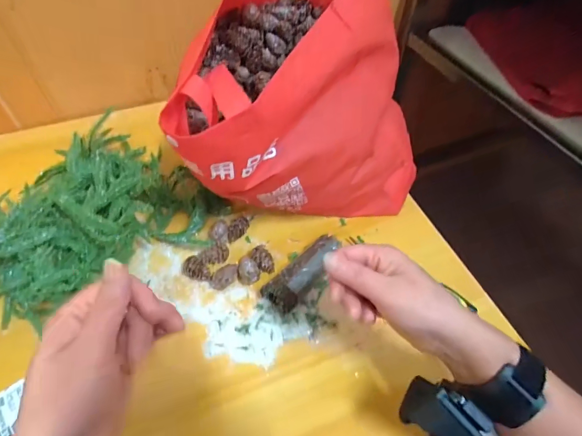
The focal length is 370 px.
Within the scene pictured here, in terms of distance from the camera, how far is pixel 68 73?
58.2cm

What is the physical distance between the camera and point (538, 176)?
579 mm

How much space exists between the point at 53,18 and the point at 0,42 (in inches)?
3.10

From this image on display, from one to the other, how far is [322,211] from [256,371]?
0.692 feet

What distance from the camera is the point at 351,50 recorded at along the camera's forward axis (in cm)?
38.6

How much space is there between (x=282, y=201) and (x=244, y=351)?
0.169 m

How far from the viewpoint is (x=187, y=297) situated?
417 millimetres

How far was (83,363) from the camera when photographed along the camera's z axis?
19.7 cm

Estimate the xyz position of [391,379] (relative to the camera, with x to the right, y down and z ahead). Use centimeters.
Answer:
(10.1, 16.1, 36.7)

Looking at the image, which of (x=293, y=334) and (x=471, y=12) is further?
(x=471, y=12)

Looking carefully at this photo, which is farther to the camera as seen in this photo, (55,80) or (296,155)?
(55,80)

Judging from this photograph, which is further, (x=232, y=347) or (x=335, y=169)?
(x=335, y=169)

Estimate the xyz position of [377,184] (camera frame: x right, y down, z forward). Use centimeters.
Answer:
(11.0, -4.3, 46.9)

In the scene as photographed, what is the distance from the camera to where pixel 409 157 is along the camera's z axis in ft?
1.616

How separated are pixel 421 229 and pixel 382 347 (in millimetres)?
174

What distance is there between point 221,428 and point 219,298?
130mm

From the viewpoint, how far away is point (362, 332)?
0.395m

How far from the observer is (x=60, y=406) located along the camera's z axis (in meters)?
0.187

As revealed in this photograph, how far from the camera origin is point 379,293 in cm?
26.5

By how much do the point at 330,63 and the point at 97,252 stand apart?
1.041ft

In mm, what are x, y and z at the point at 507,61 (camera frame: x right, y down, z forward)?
(383, -278, 652)

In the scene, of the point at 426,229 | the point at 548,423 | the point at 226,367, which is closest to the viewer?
the point at 548,423

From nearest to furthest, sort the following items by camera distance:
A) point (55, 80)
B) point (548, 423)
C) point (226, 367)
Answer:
point (548, 423) → point (226, 367) → point (55, 80)
